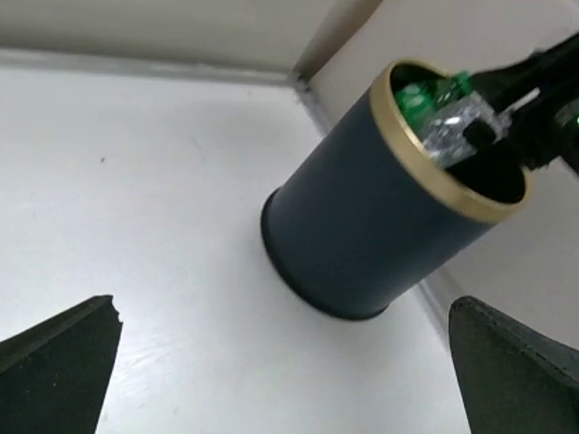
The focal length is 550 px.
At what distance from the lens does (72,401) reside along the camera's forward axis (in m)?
0.120

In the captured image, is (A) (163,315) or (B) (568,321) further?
(B) (568,321)

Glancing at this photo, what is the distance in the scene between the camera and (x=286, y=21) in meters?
0.937

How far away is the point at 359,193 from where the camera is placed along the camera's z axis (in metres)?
0.612

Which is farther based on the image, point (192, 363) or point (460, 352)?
point (192, 363)

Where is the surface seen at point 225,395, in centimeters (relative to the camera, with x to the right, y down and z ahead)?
(-6.8, 19.0, 57.5)

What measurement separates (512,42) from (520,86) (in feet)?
1.234

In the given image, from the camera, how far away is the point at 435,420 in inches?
28.16

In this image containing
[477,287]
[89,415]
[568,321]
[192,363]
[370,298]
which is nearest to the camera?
[89,415]

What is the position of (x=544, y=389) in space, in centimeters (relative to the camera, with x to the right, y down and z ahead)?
(4.2, 2.9, 8.8)

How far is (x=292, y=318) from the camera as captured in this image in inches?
27.00

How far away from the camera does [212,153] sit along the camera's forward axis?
78.3cm

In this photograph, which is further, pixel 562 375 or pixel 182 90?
pixel 182 90

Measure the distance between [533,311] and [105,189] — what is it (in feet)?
2.061

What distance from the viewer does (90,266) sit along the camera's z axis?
580 millimetres

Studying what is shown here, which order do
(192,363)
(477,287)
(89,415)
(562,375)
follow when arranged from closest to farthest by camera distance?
(562,375)
(89,415)
(192,363)
(477,287)

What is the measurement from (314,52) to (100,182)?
0.546 m

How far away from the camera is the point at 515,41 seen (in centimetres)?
81.3

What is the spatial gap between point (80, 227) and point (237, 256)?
19.2cm

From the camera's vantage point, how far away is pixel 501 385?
0.108 metres

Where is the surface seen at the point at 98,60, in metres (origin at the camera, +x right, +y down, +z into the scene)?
(-0.262, -0.215, 0.773)

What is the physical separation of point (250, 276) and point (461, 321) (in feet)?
1.847

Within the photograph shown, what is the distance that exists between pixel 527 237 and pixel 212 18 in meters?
0.581
